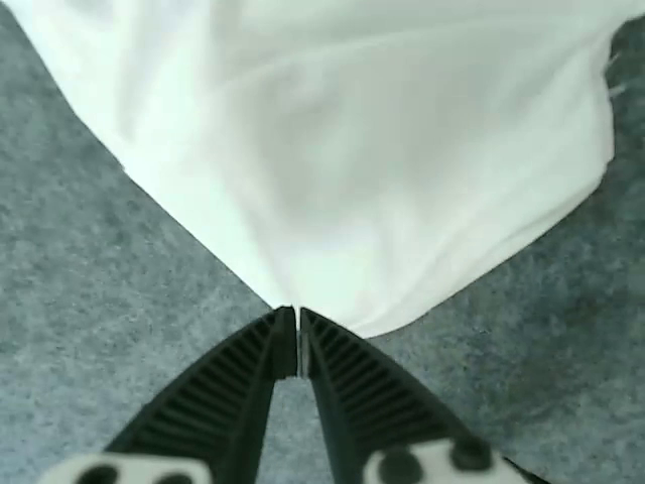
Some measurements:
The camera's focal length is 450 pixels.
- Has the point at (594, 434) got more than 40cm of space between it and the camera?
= no
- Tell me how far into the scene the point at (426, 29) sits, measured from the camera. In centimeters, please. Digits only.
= 13.1
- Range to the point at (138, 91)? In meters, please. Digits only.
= 0.134
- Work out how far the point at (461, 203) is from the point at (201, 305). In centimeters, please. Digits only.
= 9.9
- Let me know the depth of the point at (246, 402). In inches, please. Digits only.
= 3.7
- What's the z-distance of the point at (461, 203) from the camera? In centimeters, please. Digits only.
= 14.8
